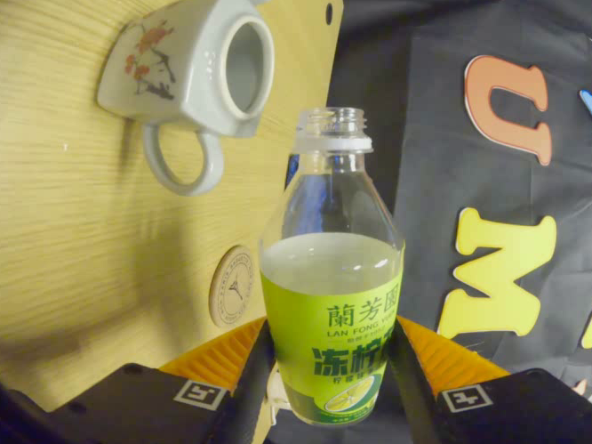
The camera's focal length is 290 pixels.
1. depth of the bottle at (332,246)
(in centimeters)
10.6 centimeters.
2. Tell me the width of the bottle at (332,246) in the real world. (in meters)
0.055 meters.
